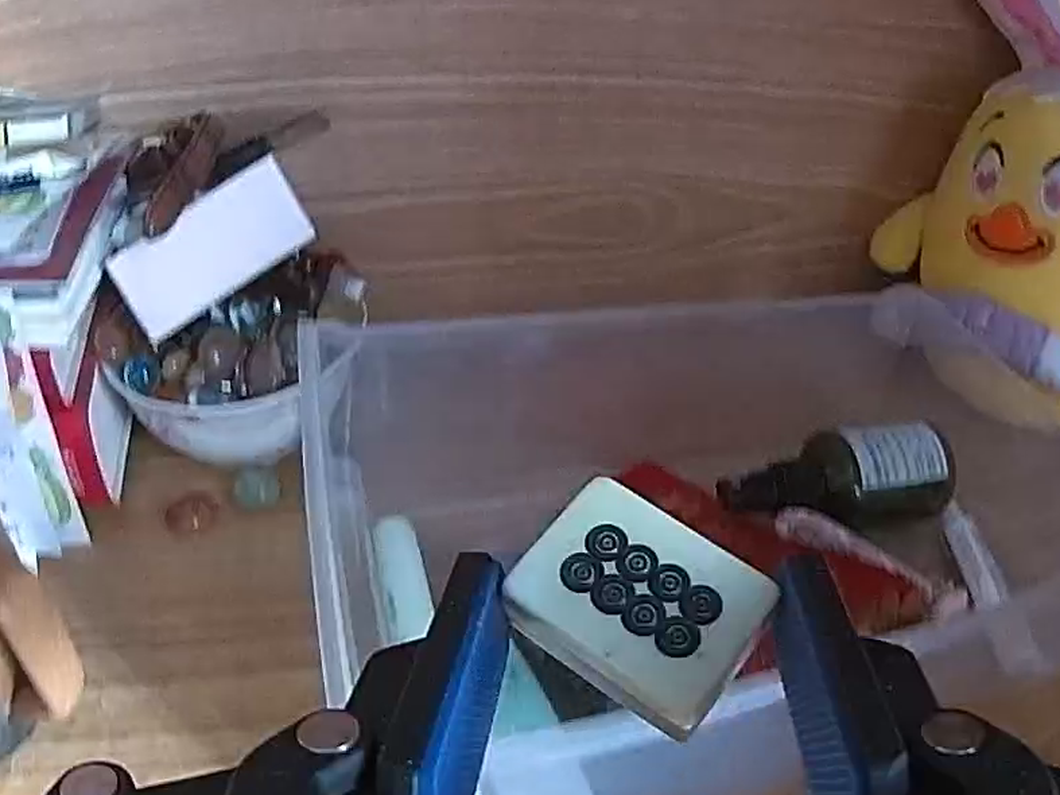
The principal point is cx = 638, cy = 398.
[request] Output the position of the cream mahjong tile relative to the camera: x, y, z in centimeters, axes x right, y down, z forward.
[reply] (0.0, 3.3, 11.6)
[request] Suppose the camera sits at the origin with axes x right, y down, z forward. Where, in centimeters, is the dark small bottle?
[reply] (8.1, 3.6, 29.4)
